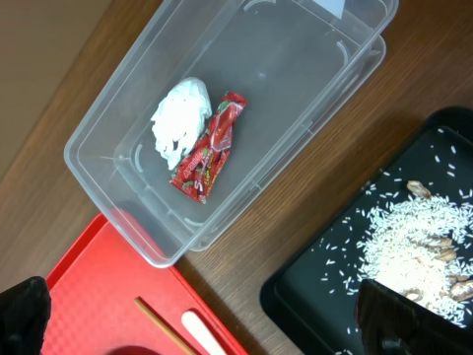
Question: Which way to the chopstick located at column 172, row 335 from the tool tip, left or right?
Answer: Left

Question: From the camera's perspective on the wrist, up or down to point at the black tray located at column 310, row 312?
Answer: Down

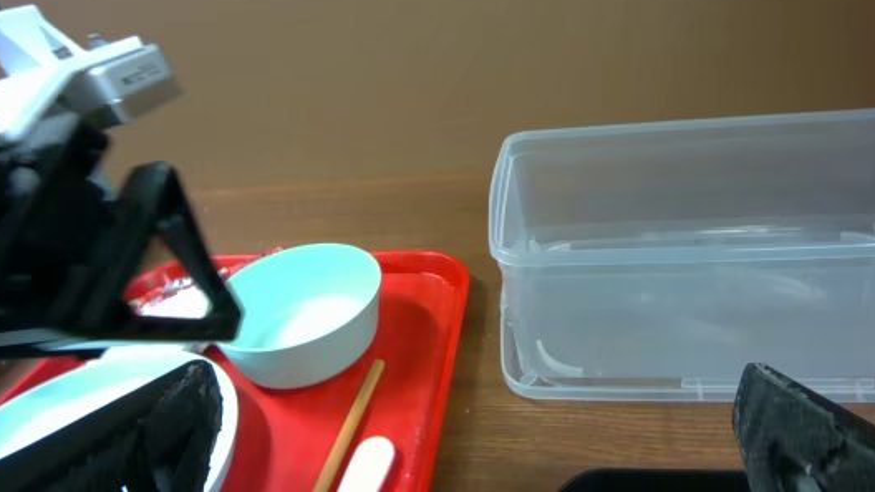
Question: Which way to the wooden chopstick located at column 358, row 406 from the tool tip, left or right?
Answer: Left

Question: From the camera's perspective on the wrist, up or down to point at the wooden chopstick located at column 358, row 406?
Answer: Down

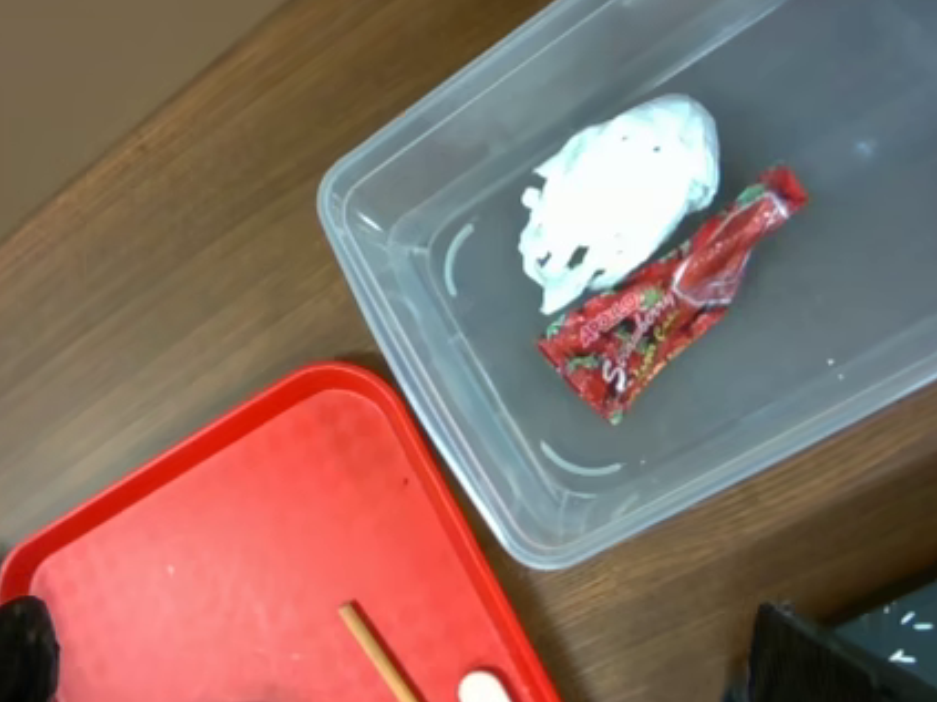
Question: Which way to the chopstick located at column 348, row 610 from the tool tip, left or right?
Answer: Left

